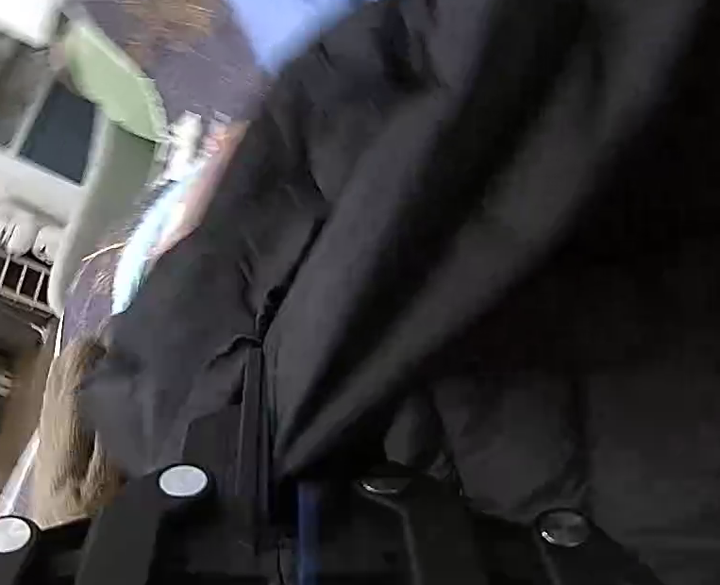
(1) Tell me how far into the scene the point at (425, 516) sits, measured from the camera. Roughly is fine.
Solution: approximately 77 millimetres
(2) Estimate how far from the lens the point at (259, 577) is. Roughly is fine.
Solution: approximately 69 millimetres
(3) When you look at this picture and think about how far things are from the camera, which would you say is nearer, the point at (118, 542) or the point at (181, 46)?
Solution: the point at (118, 542)
(4) If you measured straight from the point at (354, 538) to the point at (118, 542) with a ruler, what would you get? Roughly is fine.
Solution: approximately 32 millimetres
(5) What's the distance from my viewpoint to the point at (88, 215)? Roughly is fine.
Solution: approximately 1339 millimetres
(6) What is the depth value of the point at (230, 73)? Roughly is fine.
Solution: approximately 990 millimetres
(7) Let me check the distance from the point at (230, 73) to the point at (259, 577). Roughly is fine.
Solution: approximately 1044 millimetres
(8) What's the distance from my viewpoint to the point at (354, 538)? Roughly is fine.
Solution: approximately 77 millimetres
